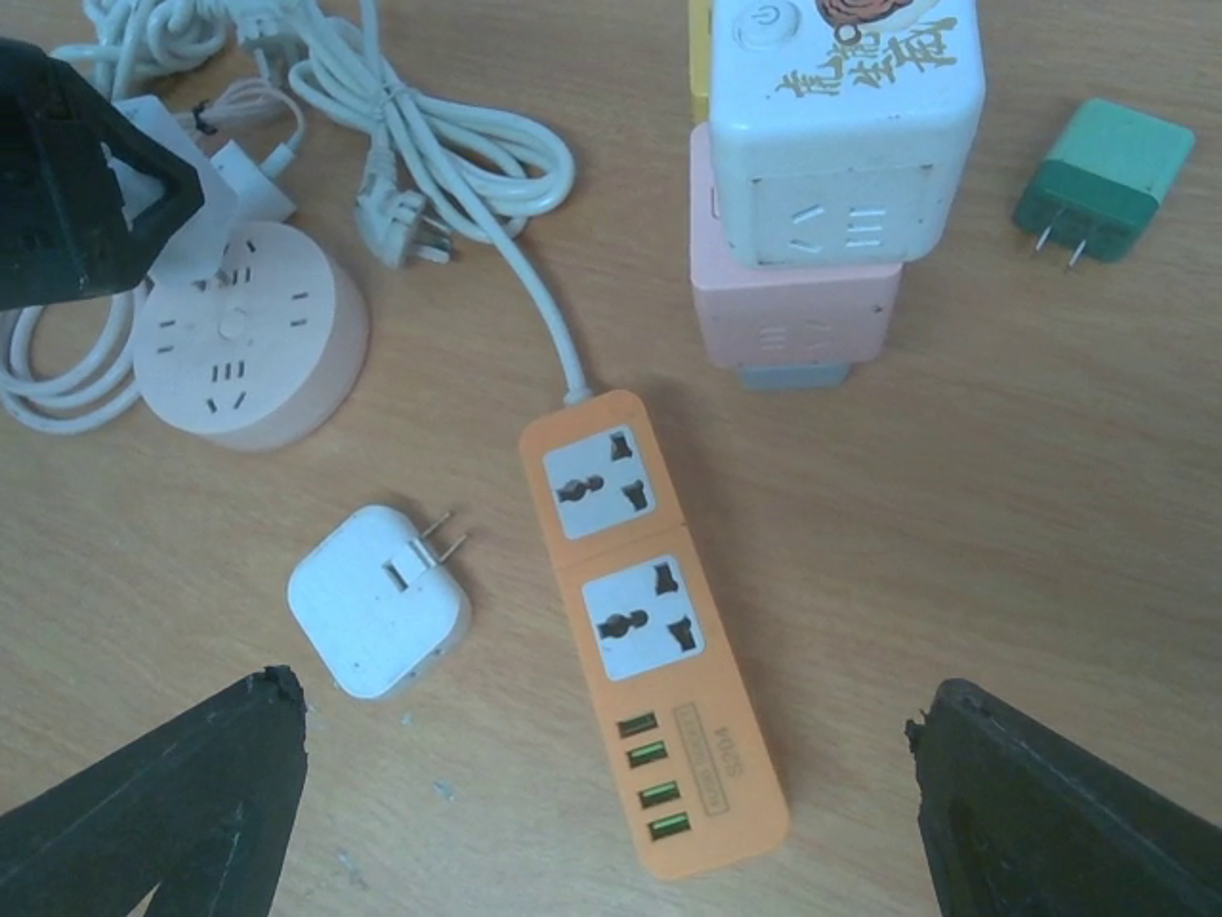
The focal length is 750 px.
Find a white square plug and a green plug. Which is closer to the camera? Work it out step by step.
White square plug: at (377, 602), depth: about 28.6 cm
Green plug: at (1102, 182), depth: about 25.9 cm
Compare the depths: 25.9 < 28.6
Closer: green plug
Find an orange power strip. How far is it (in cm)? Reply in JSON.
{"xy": [640, 612], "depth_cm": 24.9}
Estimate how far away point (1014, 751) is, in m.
0.072
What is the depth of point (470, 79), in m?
0.368
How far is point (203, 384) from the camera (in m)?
0.316
